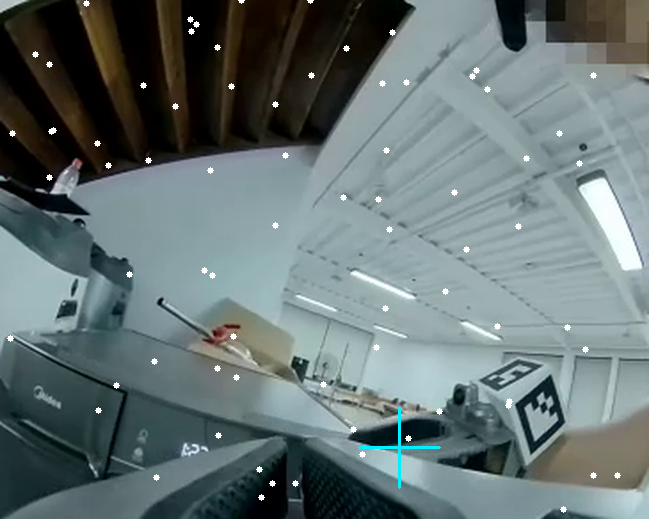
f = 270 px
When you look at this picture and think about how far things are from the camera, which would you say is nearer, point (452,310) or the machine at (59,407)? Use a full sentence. Weighing point (452,310) against the machine at (59,407) for camera distance, the nearer is the machine at (59,407).
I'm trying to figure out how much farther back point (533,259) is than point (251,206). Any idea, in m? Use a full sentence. With point (251,206) set to zero depth, point (533,259) sits at 0.74 meters.
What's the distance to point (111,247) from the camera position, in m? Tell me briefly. Looking through the camera, point (111,247) is about 1.40 meters away.
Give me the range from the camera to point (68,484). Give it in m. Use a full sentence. Relative to the camera, point (68,484) sits at a depth of 0.17 meters.
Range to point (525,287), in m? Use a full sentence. In this image, the depth of point (525,287) is roughly 3.17 meters.
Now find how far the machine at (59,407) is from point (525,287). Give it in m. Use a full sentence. Between point (525,287) and the machine at (59,407), the distance is 4.20 meters.
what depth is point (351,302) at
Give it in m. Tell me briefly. Along the camera's viewing axis, point (351,302) is 5.60 meters out.
